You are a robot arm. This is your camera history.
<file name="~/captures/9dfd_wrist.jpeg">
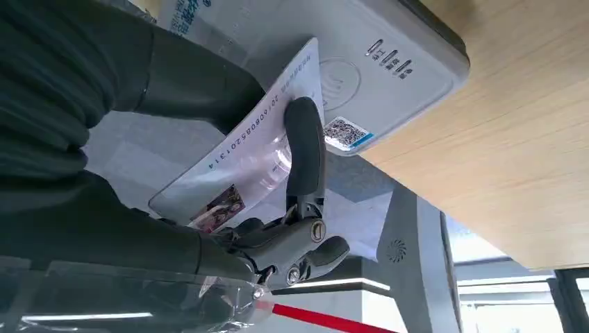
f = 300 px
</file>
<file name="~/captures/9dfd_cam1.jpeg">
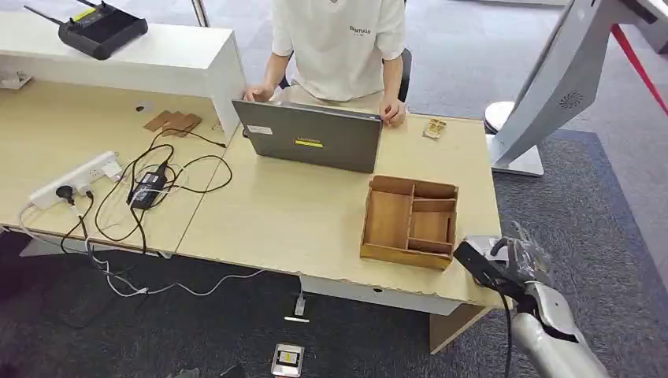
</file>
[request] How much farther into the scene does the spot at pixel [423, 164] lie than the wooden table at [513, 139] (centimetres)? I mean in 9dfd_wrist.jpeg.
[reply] ~3.1 cm.
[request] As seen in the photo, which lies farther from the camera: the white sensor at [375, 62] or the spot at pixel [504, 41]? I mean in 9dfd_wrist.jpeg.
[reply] The spot at pixel [504, 41].
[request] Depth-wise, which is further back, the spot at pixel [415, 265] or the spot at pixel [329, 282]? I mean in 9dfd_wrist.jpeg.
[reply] The spot at pixel [329, 282].
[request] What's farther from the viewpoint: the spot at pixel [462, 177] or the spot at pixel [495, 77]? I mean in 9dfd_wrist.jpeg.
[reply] The spot at pixel [462, 177].
